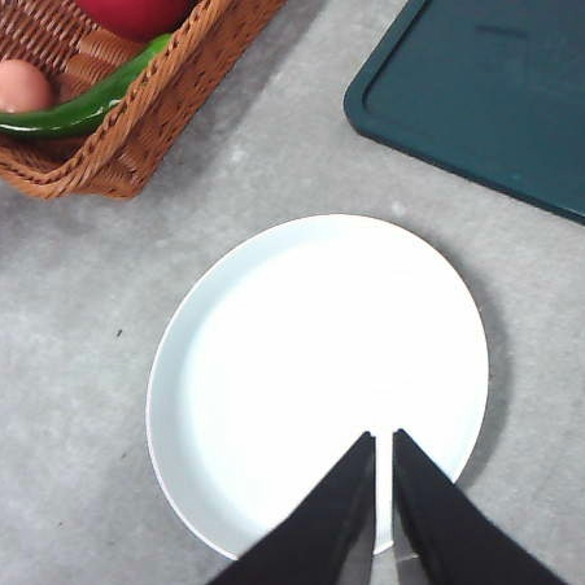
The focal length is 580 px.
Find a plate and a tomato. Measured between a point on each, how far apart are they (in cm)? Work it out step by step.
Plate: at (332, 330), depth ~ 32.2 cm
Tomato: at (139, 20), depth ~ 41.7 cm
Gap across the image ~ 26.1 cm
Depth gap = 41.7 - 32.2 = 9.5 cm
Total distance = sqrt(gap across the image**2 + depth gap**2) = sqrt(26.1**2 + 9.5**2) = 27.8 cm
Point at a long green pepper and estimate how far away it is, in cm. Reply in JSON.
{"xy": [75, 117], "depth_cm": 39.8}
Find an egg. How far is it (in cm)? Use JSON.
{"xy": [14, 87], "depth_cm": 41.5}
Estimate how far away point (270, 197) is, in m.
0.372
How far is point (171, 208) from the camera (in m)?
0.392
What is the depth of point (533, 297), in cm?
30.1
